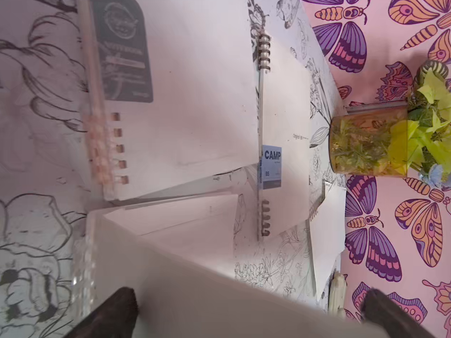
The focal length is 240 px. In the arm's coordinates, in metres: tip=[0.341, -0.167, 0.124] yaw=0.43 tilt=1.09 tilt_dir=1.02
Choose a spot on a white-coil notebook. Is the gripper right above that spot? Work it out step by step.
White-coil notebook: pixel (173, 121)
Where the gripper would land: (103, 255)
Error right in the image ≈ 0.046 m
Error up in the image ≈ 0.089 m
Image right, in the arm's axes = (cos(yaw), sin(yaw)) = (cos(0.43), sin(0.43)) = (0.909, 0.417)
Image up, in the arm's axes = (-sin(yaw), cos(yaw)) = (-0.417, 0.909)
Move = error right × image right + error up × image up = 0.046 × (0.909, 0.417) + 0.089 × (-0.417, 0.909) = (0.005, 0.100) m
Target = tip + move = (0.341, -0.167) + (0.005, 0.100) = (0.346, -0.067) m
Length of the move = √(0.005² + 0.100²) = 0.100 m
Lined up (within 0.02 m)? 0.100 ≥ 0.02, so no
